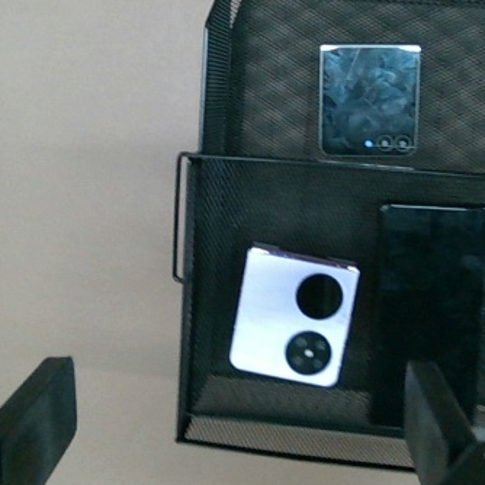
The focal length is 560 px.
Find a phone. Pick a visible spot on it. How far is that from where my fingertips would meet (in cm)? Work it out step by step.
Where the fingertips would meet: at (245, 372), depth ≈ 16.4 cm
Phone: at (371, 82), depth ≈ 41.5 cm
Ahead = object depth - fingertip depth = 41.5 - 16.4 = 25.1 cm
Right of the fingertips ≈ 7.6 cm
Down from the fingertips ≈ -12.3 cm
Total distance = √(ahead² + right² + down²) = √(25.1² + 7.6² + (-12.3)²) = 29.0 cm
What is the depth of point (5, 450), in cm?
11.3
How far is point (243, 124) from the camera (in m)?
0.507
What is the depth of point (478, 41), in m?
0.481
